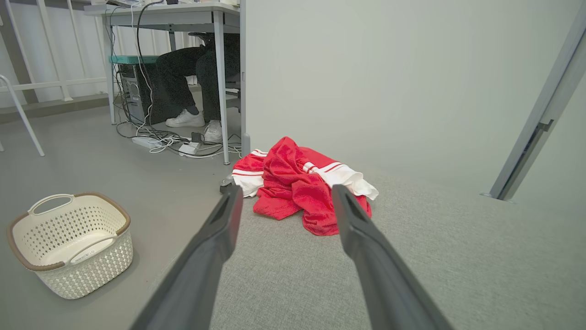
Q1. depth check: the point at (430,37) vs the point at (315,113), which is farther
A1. the point at (315,113)

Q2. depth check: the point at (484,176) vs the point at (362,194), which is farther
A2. the point at (484,176)

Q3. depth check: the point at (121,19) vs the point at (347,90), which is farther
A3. the point at (121,19)

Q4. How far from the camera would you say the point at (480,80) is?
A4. 0.625m

